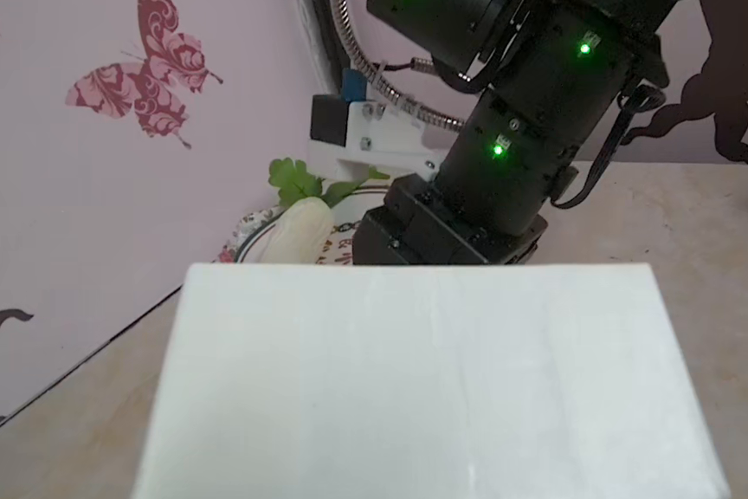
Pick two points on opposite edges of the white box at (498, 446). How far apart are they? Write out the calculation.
Actual size ~ 6.5 cm
Opposite edges: (146, 445), (713, 447)
Size in pixels = sqrt((713 - 146)**2 + (447 - 445)**2) = 567 px
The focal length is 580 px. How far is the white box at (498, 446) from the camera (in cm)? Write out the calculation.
Distance from the camera = focal length * actual size / size in pixels = 580 * 6.5 / 567 = 6.6 cm
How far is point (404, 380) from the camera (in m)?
0.07
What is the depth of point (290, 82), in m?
0.77
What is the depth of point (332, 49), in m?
0.83
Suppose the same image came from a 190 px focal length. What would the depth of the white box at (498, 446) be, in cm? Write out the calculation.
Distance from the camera = focal length * actual size / size in pixels = 190 * 6.5 / 567 = 2.2 cm
